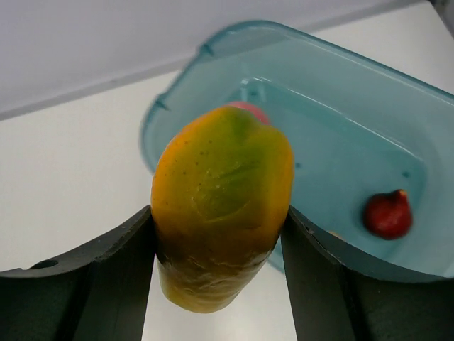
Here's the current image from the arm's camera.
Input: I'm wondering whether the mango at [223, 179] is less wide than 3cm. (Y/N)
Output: N
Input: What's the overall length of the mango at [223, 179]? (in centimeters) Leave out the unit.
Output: 10.0
